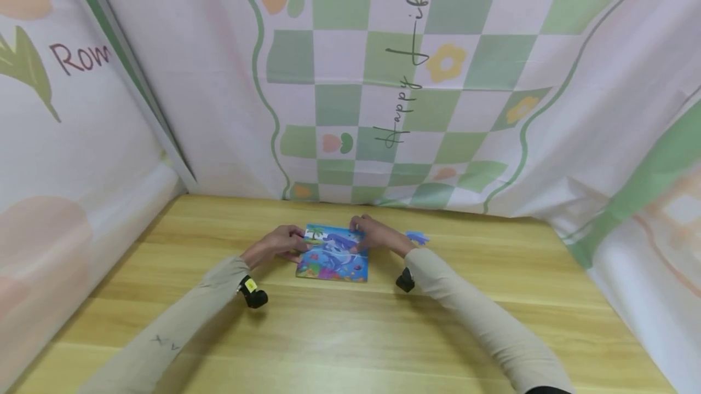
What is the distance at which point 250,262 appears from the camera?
45.5cm

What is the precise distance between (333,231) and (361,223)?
7.8cm

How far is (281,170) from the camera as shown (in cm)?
63.9

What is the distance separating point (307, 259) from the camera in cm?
56.4

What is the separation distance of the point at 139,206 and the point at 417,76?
61.5cm

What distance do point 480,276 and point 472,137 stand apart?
321 mm

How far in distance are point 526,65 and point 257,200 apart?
65.4 cm

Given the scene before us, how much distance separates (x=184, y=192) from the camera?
737 millimetres

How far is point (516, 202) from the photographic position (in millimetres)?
627

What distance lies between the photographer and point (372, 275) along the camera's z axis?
54.4 cm

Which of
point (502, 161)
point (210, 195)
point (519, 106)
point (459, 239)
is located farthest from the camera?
point (210, 195)

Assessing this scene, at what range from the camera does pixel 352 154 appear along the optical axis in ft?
1.867

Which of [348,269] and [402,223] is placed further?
[402,223]

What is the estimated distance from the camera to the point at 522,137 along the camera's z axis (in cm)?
51.9

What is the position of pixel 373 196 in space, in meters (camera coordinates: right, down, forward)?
(0.094, -0.001, 0.684)

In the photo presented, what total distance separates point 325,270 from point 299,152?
0.951 ft

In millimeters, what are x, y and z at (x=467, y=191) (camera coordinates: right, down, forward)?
(306, -14, 613)

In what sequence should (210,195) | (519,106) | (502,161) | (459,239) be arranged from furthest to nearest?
1. (210,195)
2. (459,239)
3. (502,161)
4. (519,106)

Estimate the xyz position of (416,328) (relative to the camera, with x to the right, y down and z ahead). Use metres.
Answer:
(0.140, 0.257, 0.460)

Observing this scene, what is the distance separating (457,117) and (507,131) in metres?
0.125

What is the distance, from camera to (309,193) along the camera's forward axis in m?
0.693

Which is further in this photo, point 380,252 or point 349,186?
point 349,186
